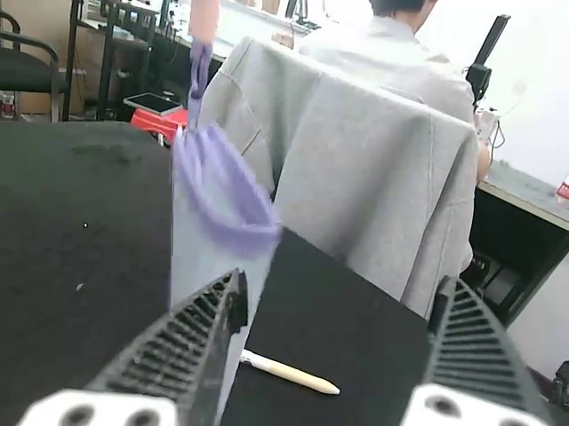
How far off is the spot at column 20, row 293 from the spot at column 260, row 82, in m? 0.558m.
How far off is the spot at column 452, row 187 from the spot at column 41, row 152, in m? 0.607m.
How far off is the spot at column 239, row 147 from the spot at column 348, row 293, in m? 0.416m.
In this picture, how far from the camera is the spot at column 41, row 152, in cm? 53.4cm.
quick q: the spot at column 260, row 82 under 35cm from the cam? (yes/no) No.
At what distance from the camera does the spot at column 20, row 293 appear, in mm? 339mm.
